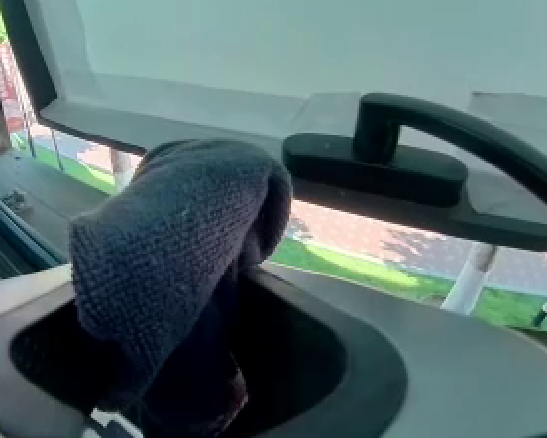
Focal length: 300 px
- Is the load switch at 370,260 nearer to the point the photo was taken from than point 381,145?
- Not visible
